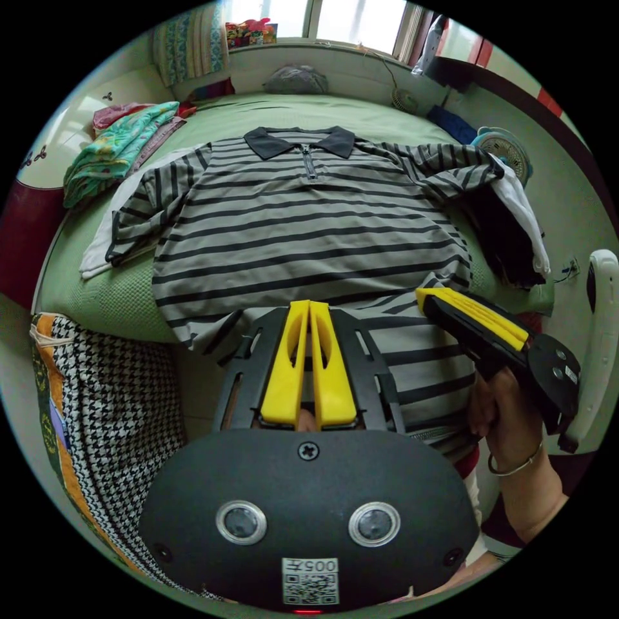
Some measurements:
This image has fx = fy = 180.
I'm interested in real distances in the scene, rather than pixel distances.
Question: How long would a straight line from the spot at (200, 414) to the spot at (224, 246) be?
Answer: 71.7 cm

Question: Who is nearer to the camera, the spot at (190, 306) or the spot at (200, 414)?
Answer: the spot at (190, 306)

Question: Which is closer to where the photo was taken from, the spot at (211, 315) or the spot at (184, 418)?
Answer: the spot at (211, 315)

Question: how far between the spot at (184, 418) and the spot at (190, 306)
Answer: 69.3 cm

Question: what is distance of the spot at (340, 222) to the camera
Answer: 27.9 cm

